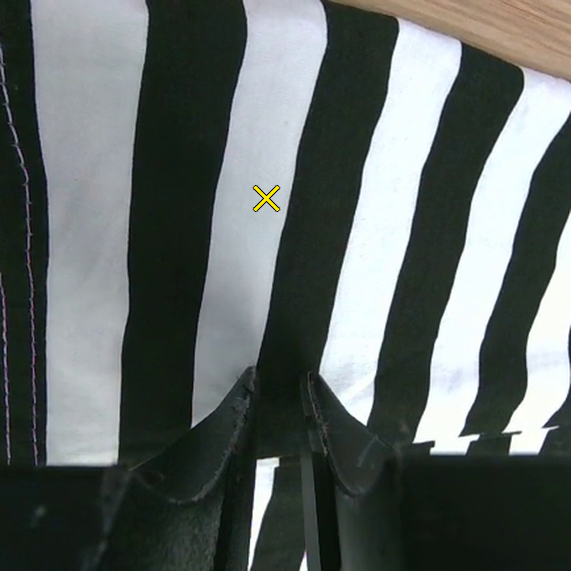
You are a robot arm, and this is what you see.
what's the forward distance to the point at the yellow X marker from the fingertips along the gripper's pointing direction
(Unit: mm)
The approach-axis offset between the TCP and the point at the yellow X marker is 23 millimeters.

